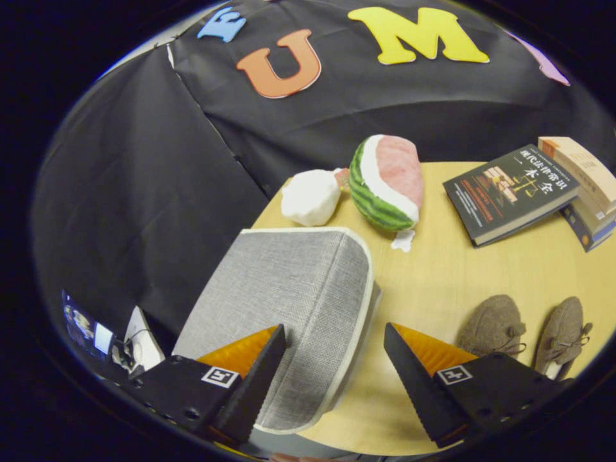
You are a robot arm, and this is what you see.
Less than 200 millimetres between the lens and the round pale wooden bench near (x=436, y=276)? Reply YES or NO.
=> NO
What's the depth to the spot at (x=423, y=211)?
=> It's 39.3 centimetres away.
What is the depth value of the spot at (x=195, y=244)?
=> Roughly 89.1 centimetres.
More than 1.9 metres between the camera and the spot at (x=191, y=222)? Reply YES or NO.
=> NO
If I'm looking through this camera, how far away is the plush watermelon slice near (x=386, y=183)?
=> 33.4 centimetres, roughly.
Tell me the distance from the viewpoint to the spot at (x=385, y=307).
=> Roughly 29.6 centimetres.
